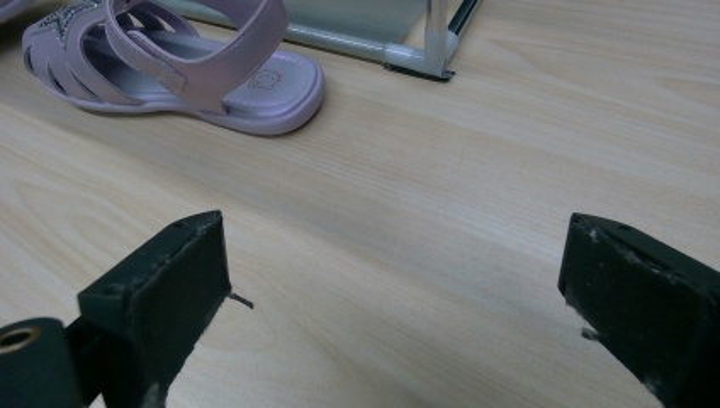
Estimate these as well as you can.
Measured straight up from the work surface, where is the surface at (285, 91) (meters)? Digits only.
0.016
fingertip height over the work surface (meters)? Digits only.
0.042
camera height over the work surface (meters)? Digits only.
0.142
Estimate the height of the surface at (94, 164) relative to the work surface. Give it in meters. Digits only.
0.000
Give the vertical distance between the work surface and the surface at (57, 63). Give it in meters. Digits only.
0.035
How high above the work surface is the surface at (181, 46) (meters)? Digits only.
0.015
